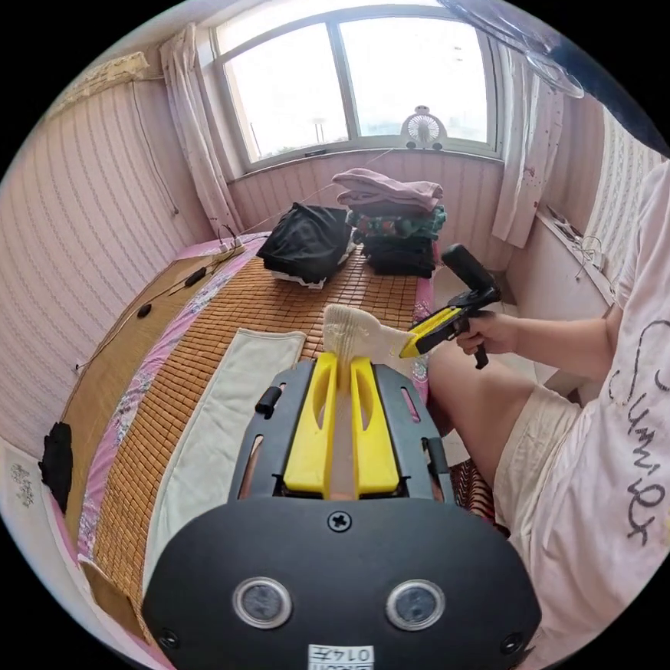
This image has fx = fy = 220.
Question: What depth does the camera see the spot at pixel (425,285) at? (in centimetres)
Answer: 71.3 cm

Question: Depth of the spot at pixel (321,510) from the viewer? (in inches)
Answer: 1.8 in

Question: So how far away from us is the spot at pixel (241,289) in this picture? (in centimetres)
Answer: 91.6 cm

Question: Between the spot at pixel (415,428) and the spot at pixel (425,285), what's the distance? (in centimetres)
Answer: 73.2 cm

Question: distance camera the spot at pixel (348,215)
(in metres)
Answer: 0.753 m

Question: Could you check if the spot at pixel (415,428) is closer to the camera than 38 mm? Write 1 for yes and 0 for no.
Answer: 0

